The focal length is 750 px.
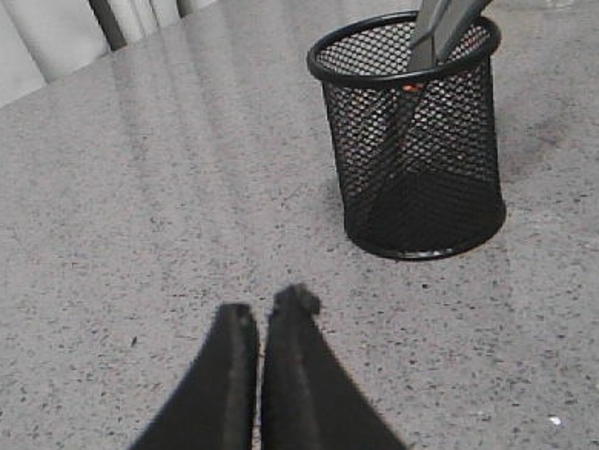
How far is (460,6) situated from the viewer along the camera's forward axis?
35.7 cm

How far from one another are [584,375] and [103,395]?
19.3cm

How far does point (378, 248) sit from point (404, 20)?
0.119m

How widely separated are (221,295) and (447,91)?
0.481 ft

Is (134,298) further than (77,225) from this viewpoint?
No

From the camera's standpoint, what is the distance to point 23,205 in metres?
0.500

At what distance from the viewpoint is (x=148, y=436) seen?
0.259 feet

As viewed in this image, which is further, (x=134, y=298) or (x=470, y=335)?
(x=134, y=298)

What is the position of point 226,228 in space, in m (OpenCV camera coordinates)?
(-0.041, 0.002, 0.427)

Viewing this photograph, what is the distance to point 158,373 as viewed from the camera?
0.337 m

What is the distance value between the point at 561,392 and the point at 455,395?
37 mm

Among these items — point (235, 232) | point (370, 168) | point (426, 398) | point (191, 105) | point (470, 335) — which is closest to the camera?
point (426, 398)

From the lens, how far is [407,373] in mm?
311

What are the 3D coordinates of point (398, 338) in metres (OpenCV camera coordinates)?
(0.041, 0.047, 0.328)

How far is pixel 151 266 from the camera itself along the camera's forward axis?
40.8cm

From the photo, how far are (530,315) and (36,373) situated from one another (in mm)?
219

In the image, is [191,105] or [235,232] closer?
[235,232]

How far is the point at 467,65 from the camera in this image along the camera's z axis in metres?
0.317

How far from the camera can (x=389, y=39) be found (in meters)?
0.392

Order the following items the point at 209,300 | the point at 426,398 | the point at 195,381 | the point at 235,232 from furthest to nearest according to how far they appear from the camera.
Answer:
the point at 235,232 > the point at 209,300 > the point at 426,398 > the point at 195,381

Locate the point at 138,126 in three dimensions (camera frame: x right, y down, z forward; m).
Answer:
(-0.125, -0.076, 0.579)

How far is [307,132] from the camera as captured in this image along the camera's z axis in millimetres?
512

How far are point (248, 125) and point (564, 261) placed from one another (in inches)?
10.35
